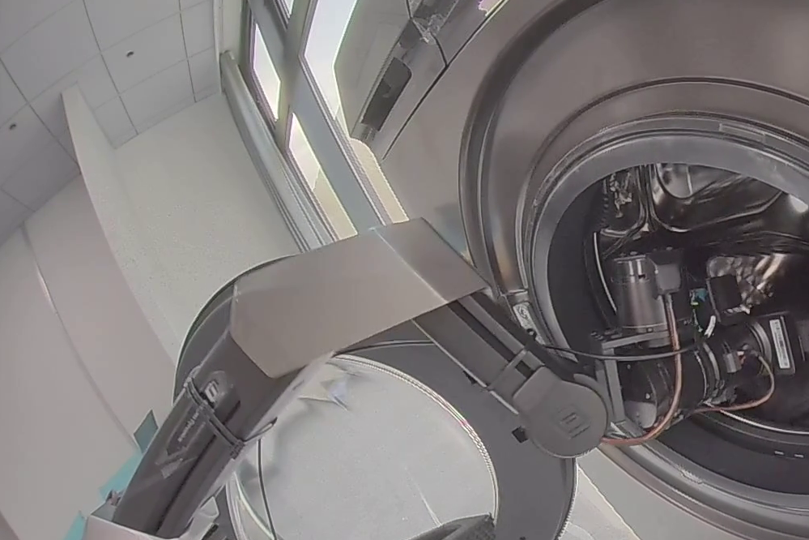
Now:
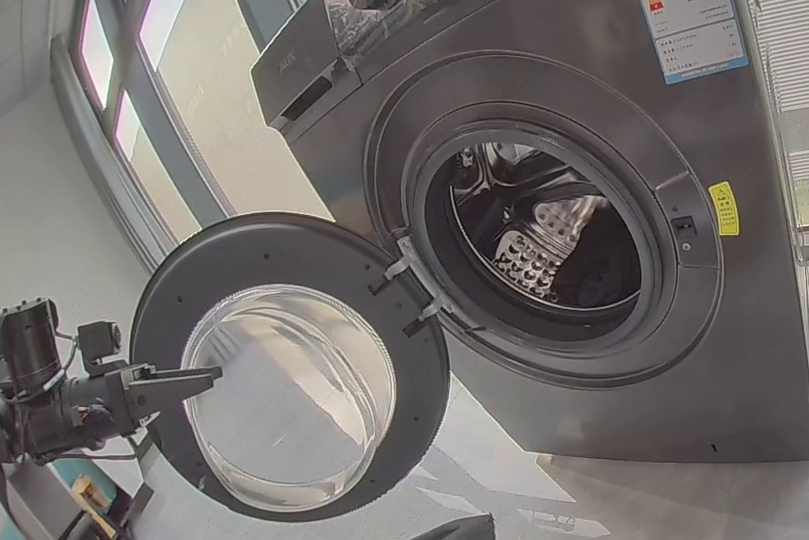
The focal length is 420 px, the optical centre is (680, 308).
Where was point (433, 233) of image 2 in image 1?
[561, 299]
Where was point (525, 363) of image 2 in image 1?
[683, 491]
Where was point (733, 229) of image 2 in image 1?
out of view
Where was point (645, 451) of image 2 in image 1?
out of view
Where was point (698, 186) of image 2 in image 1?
out of view
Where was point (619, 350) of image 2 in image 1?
out of view
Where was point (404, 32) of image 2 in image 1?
out of view
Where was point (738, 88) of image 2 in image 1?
out of view
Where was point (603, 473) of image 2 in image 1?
out of view
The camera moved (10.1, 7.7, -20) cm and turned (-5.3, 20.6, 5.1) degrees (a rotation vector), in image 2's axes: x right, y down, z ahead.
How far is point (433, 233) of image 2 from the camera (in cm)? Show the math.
Same point in image 1: (561, 299)
Lens distortion: too large to triangulate
Depth ≈ 49.1 cm
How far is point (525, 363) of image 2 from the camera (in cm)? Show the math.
Same point in image 1: (683, 491)
Lens distortion: too large to triangulate
Depth ≈ 62.1 cm
